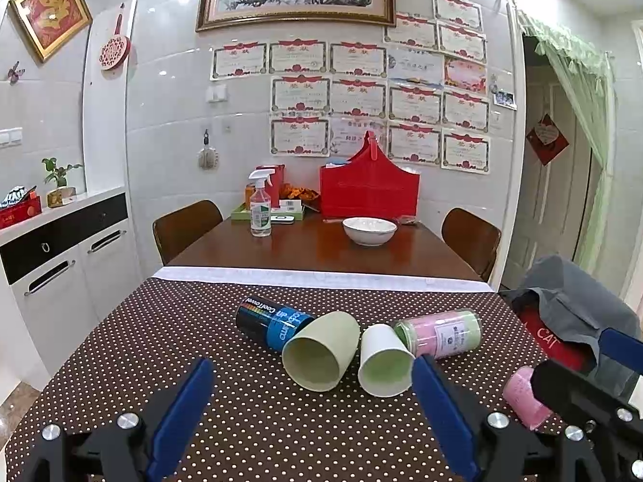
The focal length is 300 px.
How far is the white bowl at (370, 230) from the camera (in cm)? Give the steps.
True span ≈ 15.5 cm
Opposite edges: (344, 232), (395, 232)
Apparent span = 395 − 344 = 51 px
Depth = focal length × true span ÷ apparent span = 300 × 15.5 ÷ 51 = 91.2 cm
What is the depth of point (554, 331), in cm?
58.4
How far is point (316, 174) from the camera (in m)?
1.356
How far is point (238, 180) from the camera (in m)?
1.391
